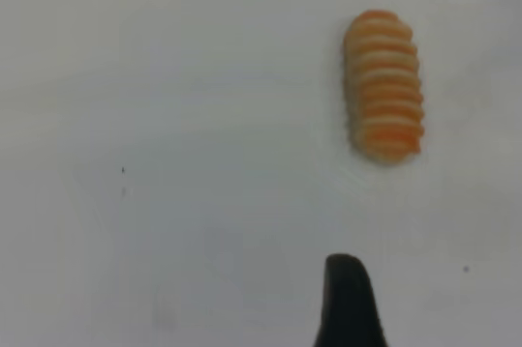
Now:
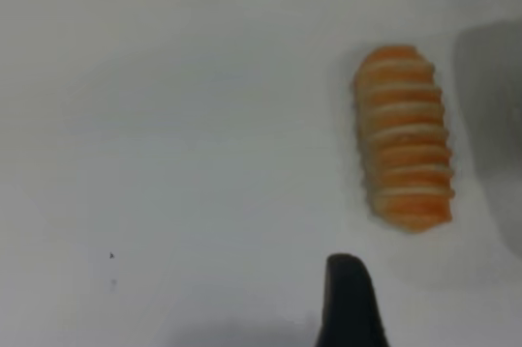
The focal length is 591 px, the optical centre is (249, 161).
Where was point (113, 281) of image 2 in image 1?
[119, 190]
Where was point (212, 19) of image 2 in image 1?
out of view
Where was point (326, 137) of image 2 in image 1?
[317, 86]
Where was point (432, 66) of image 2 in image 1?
[410, 30]
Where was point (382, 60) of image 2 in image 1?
[368, 19]
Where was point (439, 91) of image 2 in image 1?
[415, 48]
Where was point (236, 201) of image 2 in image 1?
[234, 132]
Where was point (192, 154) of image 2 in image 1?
[198, 92]
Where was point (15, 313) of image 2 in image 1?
[29, 211]
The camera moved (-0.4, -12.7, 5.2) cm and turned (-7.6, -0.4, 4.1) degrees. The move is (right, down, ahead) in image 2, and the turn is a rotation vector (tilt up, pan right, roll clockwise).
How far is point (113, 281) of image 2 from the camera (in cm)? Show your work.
Same point in image 1: (119, 190)
Lens distortion: small
Corrected for the turn = (119, 190) rotated by (7.6, 0.4, -4.1) degrees = (123, 121)
Parallax in y = 121 - 281 = -160 px
Pixels from centre = 121 - 161 = -40 px
Depth = (focal length * move down - pixels from centre * move ahead) / parallax = (591 * (-12.7) - (-40) * 5.2) / (-160) = (-7505.7 - (-208)) / (-160) = -7297.7 / (-160) = 45.6 cm
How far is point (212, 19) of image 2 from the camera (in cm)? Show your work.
Same point in image 1: out of view, so can't triangulate
Depth: about 51.6 cm
